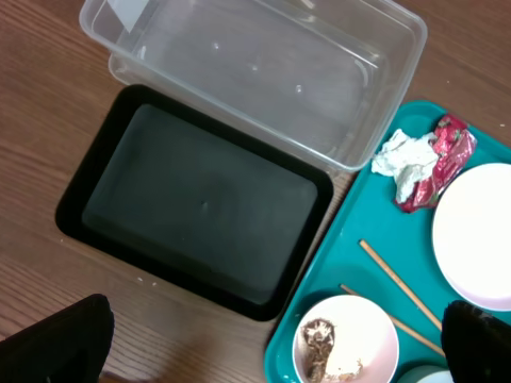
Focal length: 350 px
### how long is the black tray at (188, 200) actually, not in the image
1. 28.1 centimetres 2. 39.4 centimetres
1

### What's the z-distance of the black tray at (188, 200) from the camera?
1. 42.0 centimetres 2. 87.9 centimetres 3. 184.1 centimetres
1

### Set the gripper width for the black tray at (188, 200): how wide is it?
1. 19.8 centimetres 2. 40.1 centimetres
1

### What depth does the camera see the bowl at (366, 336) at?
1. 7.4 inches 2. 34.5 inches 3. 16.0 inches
3

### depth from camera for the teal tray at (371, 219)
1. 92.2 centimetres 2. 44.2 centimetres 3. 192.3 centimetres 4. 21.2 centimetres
2

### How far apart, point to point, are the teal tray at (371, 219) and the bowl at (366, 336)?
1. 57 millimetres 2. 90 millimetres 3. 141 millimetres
3

